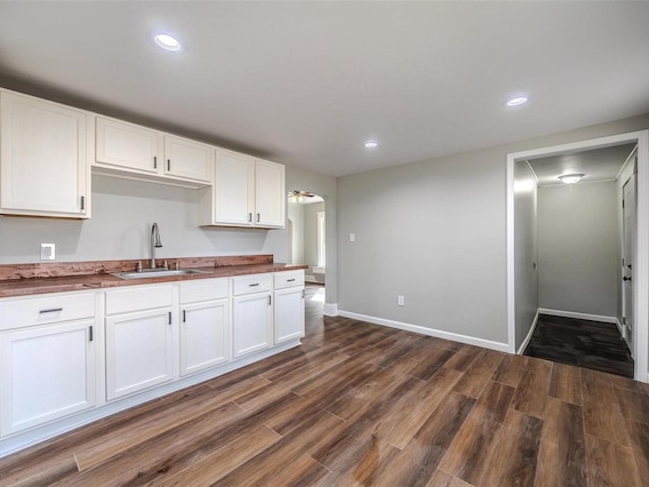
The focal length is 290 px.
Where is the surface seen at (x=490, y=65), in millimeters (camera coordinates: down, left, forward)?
(-1105, -1032, 1853)

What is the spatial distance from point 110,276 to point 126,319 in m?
0.50

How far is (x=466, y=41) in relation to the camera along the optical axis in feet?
5.36

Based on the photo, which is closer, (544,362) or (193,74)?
(193,74)

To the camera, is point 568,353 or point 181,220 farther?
point 568,353

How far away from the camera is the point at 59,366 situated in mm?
1816

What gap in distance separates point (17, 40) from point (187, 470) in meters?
2.54

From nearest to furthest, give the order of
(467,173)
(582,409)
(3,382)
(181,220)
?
(3,382) < (582,409) < (181,220) < (467,173)

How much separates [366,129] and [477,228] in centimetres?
181

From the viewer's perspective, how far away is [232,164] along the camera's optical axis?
3.08 meters

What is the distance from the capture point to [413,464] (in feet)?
5.41

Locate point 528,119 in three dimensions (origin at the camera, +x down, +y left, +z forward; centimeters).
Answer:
(-111, -183, 268)

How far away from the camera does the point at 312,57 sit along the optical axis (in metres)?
1.76

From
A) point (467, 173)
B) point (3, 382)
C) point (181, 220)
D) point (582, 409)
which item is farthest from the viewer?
point (467, 173)

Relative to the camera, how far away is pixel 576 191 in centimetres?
533

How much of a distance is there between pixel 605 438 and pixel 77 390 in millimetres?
3389

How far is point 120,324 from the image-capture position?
6.77 feet

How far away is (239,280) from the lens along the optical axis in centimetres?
282

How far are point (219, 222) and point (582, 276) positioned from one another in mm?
6109

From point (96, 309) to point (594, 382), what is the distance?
406 centimetres

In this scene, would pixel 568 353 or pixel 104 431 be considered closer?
pixel 104 431

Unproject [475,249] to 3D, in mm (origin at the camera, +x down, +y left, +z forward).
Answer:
(76, -1803, 3553)

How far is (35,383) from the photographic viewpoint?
5.69 ft
